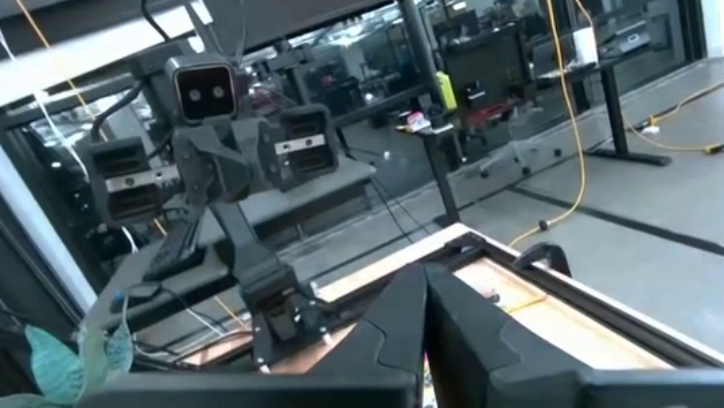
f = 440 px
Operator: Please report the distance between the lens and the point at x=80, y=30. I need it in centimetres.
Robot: Close to 296.3 centimetres.
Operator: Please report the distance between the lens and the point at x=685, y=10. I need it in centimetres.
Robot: Close to 432.8 centimetres.
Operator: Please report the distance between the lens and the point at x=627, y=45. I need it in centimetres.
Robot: Close to 268.7 centimetres.
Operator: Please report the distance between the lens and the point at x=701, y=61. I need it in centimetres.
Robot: Close to 462.2 centimetres.
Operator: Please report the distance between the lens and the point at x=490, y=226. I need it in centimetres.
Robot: Close to 289.3 centimetres.
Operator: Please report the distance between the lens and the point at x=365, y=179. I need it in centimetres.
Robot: Close to 110.7 centimetres.
